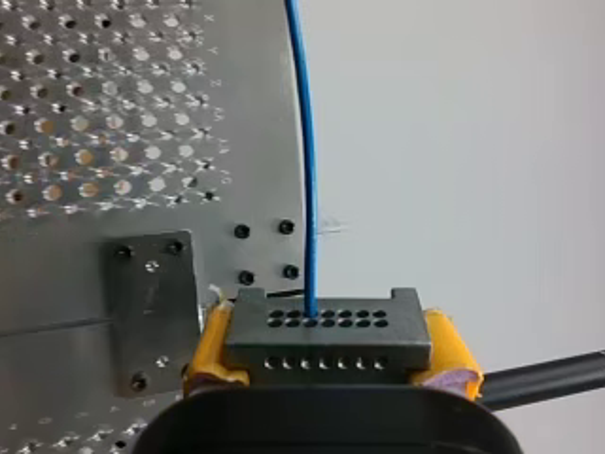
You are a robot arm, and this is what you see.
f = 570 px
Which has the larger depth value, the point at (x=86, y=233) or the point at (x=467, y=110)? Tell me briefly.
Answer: The point at (x=467, y=110) is further away.
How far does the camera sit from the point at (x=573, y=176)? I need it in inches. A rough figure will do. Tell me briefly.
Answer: It's about 18 inches away.
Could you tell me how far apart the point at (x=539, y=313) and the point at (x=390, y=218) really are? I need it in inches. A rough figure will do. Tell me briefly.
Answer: roughly 6 inches
